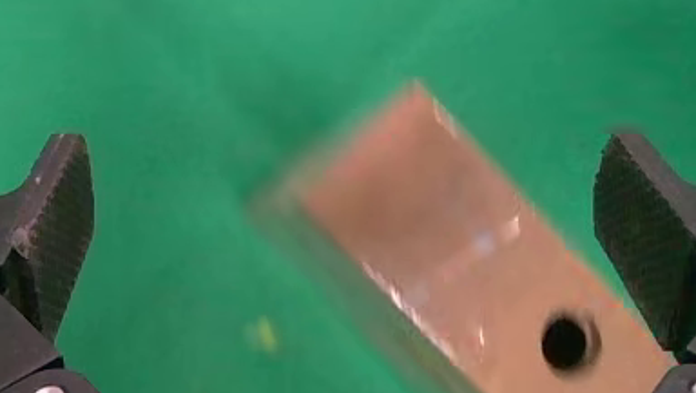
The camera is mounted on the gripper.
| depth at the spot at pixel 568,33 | 53.5 cm |
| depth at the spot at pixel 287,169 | 49.0 cm |
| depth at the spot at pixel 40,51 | 45.7 cm |
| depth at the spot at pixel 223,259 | 48.1 cm |
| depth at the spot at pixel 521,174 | 52.3 cm |
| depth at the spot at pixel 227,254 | 48.1 cm |
